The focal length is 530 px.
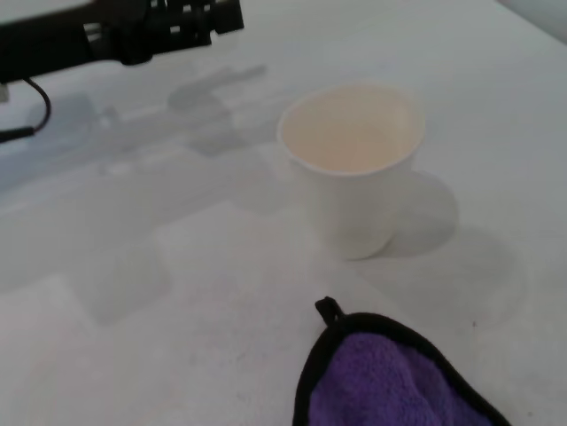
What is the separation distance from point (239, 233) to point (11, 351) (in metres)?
0.150

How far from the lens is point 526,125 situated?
0.382 m

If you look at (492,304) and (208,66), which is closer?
(492,304)

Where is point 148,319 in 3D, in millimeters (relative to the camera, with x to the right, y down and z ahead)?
(-84, 63, 320)

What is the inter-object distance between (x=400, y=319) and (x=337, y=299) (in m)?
0.037

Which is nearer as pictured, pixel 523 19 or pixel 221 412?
pixel 221 412

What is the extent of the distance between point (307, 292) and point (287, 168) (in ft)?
0.357

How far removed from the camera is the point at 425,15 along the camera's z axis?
484 mm

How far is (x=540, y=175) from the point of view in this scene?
0.351m

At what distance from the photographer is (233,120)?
43.1 centimetres

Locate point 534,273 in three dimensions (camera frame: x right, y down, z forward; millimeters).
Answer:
(139, 34, 307)

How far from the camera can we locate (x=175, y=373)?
297 mm

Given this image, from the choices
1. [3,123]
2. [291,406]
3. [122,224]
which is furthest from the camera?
[3,123]

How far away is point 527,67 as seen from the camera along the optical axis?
0.423 metres

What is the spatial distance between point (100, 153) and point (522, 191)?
12.09 inches

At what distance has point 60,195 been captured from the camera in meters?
0.396

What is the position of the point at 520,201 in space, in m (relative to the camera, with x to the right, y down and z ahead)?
(0.145, -0.008, 0.339)

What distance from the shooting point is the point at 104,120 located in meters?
0.448

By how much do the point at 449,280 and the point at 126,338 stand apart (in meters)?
0.190

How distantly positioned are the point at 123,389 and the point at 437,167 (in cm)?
23.9

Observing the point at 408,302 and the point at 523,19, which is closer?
the point at 408,302

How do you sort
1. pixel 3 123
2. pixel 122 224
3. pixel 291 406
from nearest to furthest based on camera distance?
pixel 291 406, pixel 122 224, pixel 3 123

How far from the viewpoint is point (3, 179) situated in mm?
411
